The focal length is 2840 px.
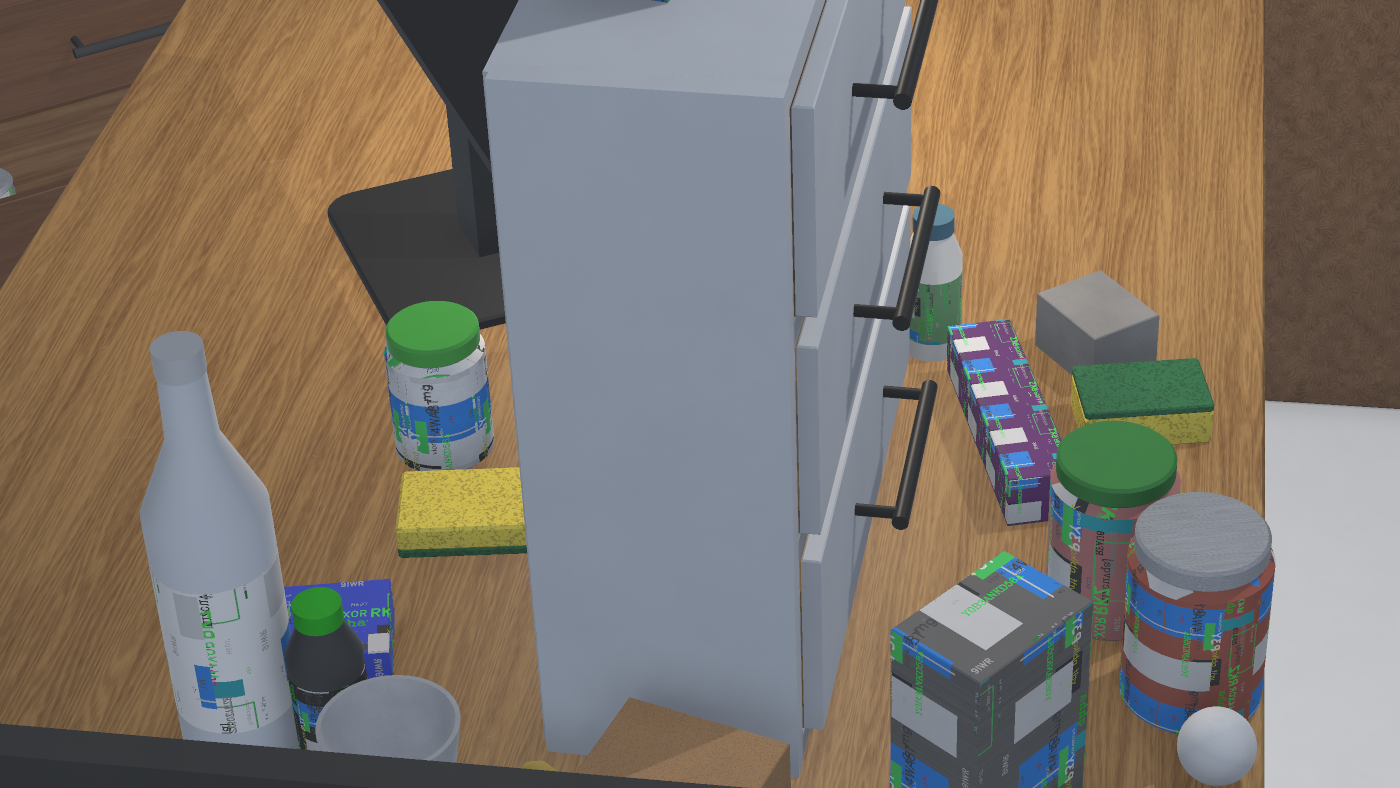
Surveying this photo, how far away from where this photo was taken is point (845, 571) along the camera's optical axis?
1.786 metres

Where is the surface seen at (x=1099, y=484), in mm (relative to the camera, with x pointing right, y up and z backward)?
(247, -56, -1758)

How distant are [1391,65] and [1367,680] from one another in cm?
63.7

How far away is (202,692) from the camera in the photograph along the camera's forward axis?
171.1 cm

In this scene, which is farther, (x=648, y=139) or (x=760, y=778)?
(x=760, y=778)

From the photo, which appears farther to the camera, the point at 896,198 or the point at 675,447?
the point at 896,198

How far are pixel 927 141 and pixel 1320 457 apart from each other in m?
0.970

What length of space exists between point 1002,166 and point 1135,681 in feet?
2.176

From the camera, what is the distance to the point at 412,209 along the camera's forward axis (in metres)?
2.265

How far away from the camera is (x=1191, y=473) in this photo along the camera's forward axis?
1.966 m

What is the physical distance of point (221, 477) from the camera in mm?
1640

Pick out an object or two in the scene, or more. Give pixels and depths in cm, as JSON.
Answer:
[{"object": "jar", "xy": [1196, 609], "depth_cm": 168.6}, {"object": "ball", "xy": [1217, 746], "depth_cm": 168.7}]

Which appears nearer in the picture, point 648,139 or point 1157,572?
point 648,139

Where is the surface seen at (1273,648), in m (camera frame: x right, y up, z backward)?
(0.580, -0.257, -2.873)

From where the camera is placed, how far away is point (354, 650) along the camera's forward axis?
170.8 cm

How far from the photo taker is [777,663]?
5.524ft

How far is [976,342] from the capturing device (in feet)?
6.674

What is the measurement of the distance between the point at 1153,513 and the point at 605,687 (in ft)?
1.144
